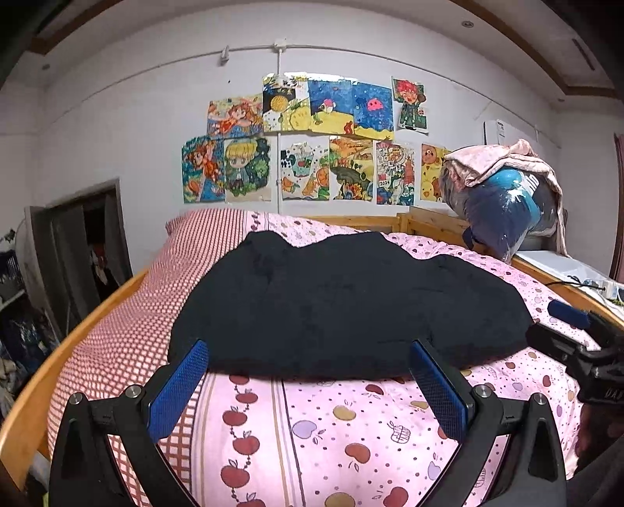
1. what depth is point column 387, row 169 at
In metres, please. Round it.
Roughly 1.25 m.
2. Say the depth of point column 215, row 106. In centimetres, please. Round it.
101 cm, roughly.
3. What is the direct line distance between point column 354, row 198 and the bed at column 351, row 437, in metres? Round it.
Around 1.29 m.
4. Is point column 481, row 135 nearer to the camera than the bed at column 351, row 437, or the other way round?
The bed at column 351, row 437 is nearer the lens.
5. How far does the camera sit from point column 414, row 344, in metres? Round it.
0.10 m or so.
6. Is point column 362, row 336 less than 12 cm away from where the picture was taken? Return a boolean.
false
